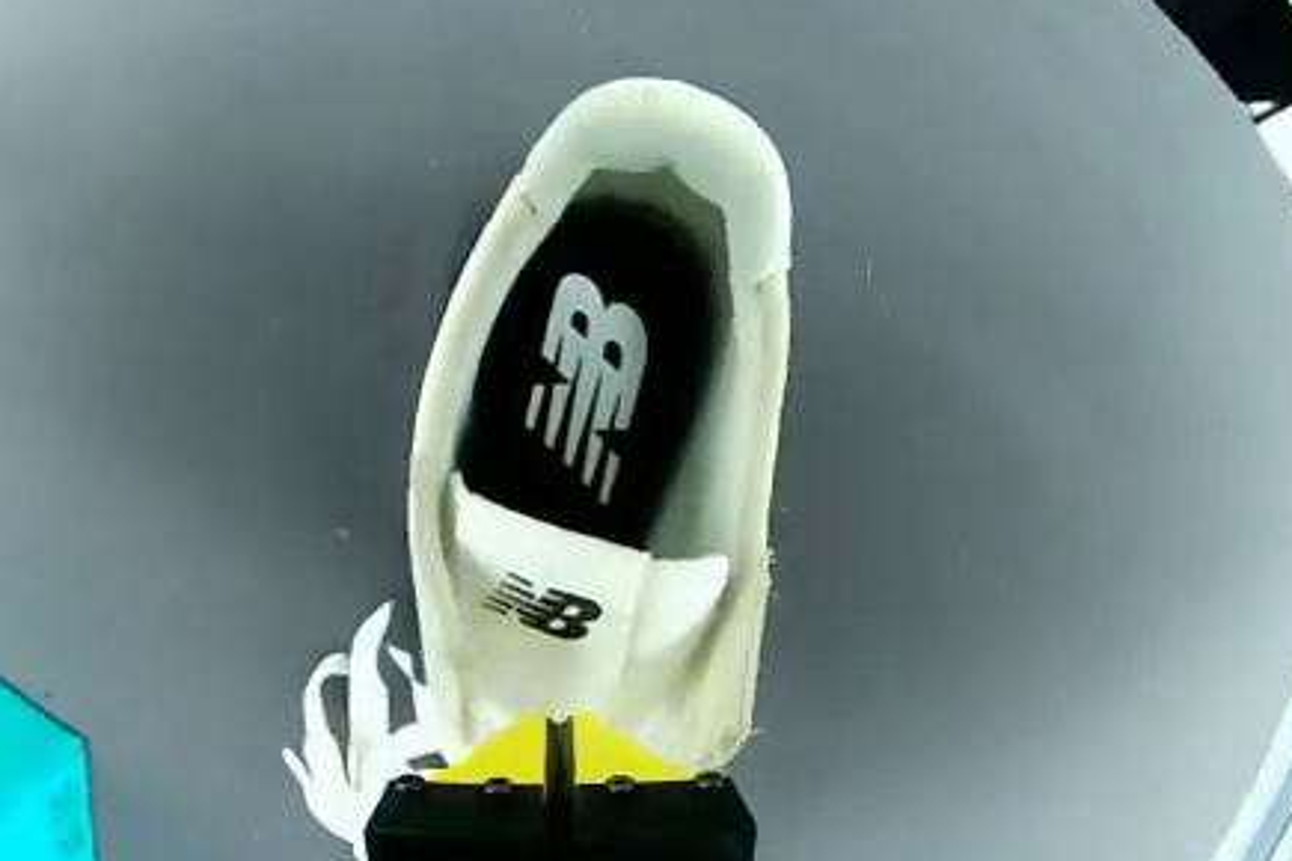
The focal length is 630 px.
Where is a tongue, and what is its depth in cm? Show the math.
Pixel: (571, 616)
Edge pixels: (455, 597), (677, 662)
Size in the image = sqrt((677 - 455)^2 + (662 - 597)^2) = 231 px
Physical size ≈ 4.3 cm
Depth = focal length * physical size / size in the image = 630 * 4.3 / 231 = 11.7 cm
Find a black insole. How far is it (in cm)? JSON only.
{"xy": [589, 384], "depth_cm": 17.1}
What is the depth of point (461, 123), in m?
0.199
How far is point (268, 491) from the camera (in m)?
0.212
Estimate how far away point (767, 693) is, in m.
0.222
